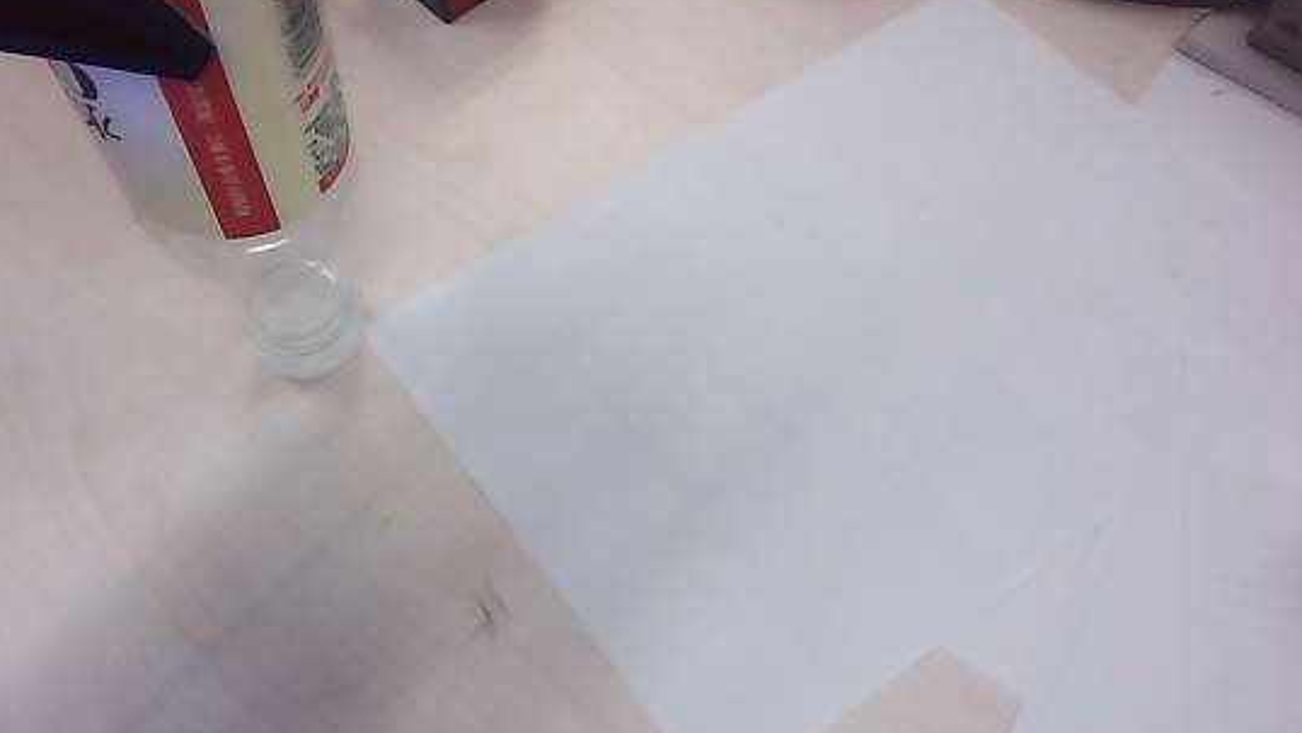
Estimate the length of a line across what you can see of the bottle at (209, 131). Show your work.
True span ≈ 5.9 cm
Endpoints: (96, 141), (347, 120)
Apparent span = √((347 − 96)² + (141 − 120)²) = 252 px
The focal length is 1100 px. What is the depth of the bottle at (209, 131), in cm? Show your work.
Distance = focal length × true span ÷ apparent span = 1100 × 5.9 ÷ 252 = 25.8 cm
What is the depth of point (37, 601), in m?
0.36
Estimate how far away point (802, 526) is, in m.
0.36
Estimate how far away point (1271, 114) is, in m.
0.43
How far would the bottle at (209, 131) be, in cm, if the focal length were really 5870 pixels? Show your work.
Distance = focal length × true span ÷ apparent span = 5870 × 5.9 ÷ 252 = 137.4 cm
